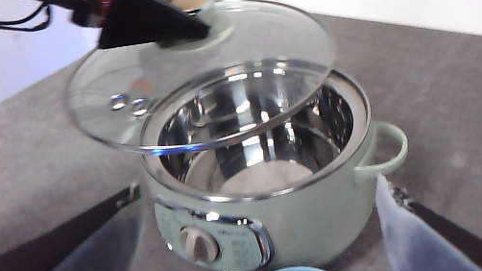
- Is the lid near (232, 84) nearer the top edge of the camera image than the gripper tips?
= yes
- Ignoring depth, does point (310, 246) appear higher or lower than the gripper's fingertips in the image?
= lower
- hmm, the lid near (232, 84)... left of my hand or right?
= left
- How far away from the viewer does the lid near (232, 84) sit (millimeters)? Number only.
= 475
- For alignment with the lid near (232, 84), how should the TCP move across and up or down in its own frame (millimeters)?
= left by 32, down by 71
